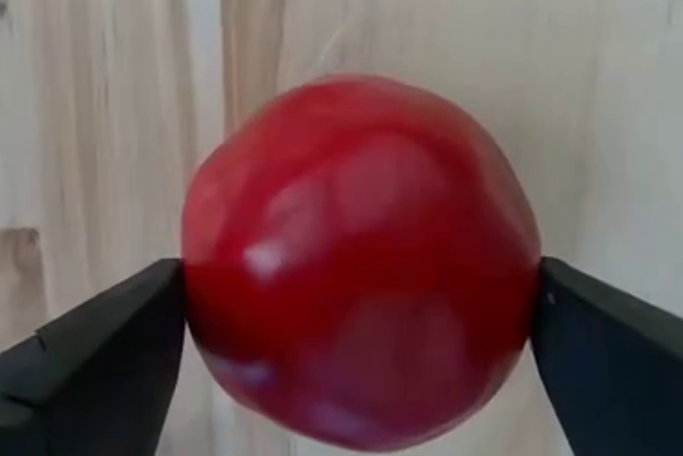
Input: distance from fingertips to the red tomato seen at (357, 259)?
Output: approximately 1.0 in
